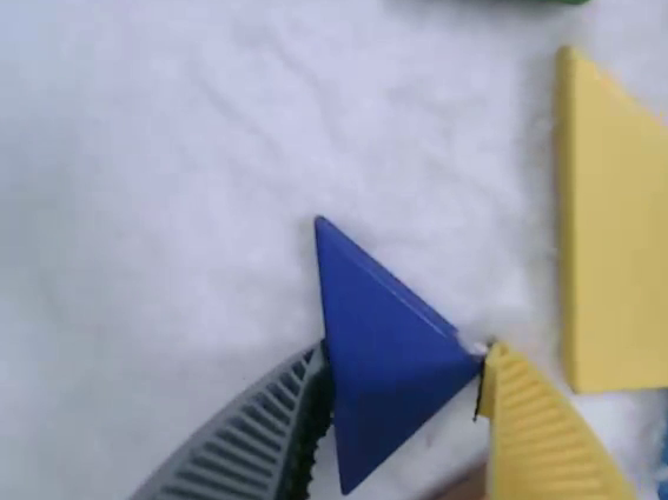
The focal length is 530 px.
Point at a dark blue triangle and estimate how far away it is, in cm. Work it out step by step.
Position in the image: (383, 366)
Opposite edges: (325, 356), (459, 340)
Apparent size = √((459 - 325)² + (356 - 340)²) = 135 px
Physical size ≈ 2.9 cm
Depth = focal length × physical size / apparent size = 530 × 2.9 / 135 = 11.4 cm
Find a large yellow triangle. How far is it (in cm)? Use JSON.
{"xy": [636, 245], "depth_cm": 10.0}
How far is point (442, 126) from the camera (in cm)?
10.4
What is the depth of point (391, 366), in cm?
11.3
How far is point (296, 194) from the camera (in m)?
0.111
